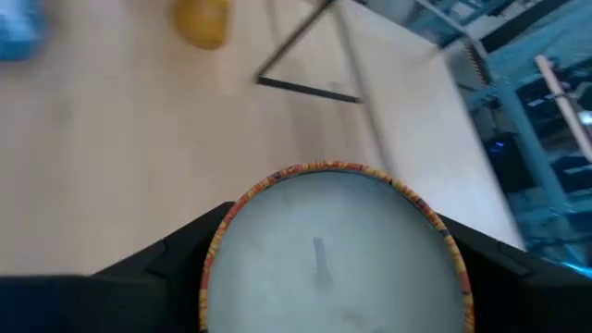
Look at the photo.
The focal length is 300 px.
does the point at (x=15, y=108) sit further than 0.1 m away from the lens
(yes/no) yes
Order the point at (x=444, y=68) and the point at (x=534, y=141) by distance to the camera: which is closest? the point at (x=444, y=68)
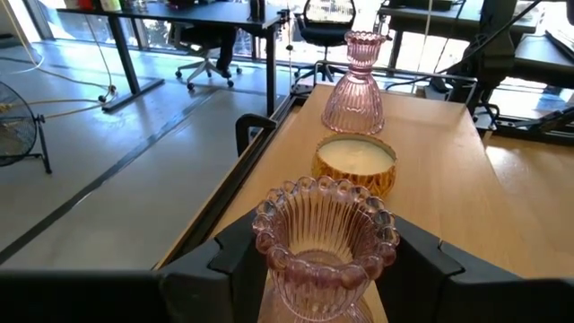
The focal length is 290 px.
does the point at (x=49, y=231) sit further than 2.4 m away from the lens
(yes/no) no
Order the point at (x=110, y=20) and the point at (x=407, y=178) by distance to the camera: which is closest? the point at (x=407, y=178)
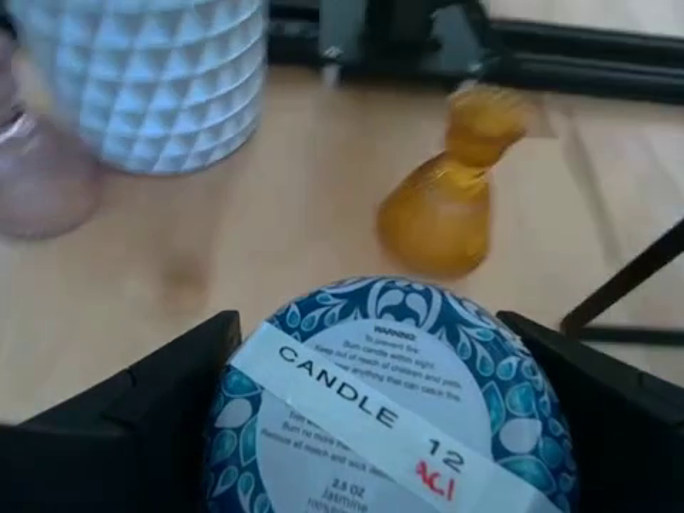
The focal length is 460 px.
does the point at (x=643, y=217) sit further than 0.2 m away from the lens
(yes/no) yes
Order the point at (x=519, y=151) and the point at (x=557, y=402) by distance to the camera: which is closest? the point at (x=557, y=402)
